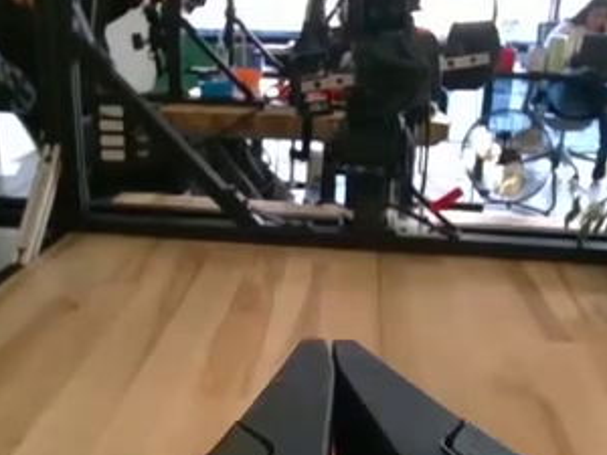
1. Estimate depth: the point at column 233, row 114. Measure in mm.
1720 millimeters
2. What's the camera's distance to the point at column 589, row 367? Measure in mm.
529 millimeters
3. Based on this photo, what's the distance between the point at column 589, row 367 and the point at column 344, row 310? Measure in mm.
213 millimeters
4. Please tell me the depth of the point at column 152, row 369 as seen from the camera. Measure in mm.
500 millimeters
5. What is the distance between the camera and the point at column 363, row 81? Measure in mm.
578 millimeters
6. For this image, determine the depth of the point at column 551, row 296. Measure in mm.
662 millimeters
